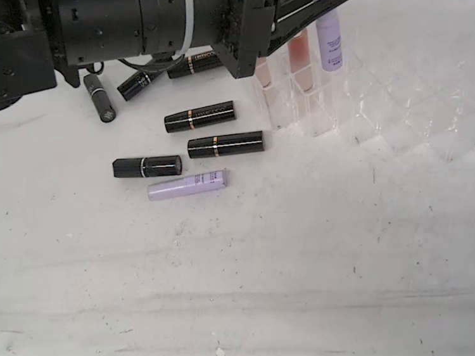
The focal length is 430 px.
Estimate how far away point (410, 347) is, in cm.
31.6
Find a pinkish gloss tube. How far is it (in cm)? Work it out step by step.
Location: (211, 181)
Opposite edges: (147, 193), (226, 178)
Size in pixels = √((226 − 147)² + (193 − 178)²) = 80 px
True size ≈ 8.4 cm
Depth = focal length × true size ÷ size in pixels = 430 × 8.4 ÷ 80 = 45.1 cm
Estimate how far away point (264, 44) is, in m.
0.277
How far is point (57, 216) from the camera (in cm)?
48.4
